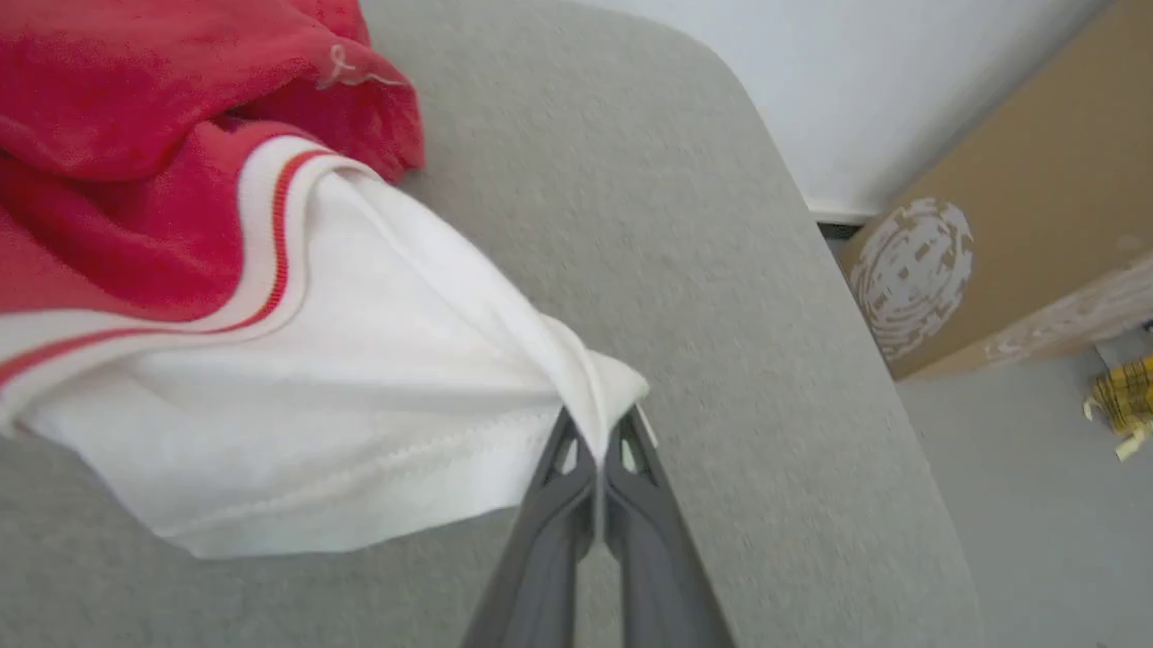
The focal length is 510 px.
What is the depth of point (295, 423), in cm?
14.3
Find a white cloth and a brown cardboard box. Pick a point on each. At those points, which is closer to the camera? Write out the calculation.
White cloth: pixel (329, 435), depth: about 14.3 cm
Brown cardboard box: pixel (1080, 219), depth: about 50.9 cm
Comparison: 14.3 < 50.9
Closer to the camera: white cloth
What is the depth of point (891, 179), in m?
0.752
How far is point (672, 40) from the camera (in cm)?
38.4
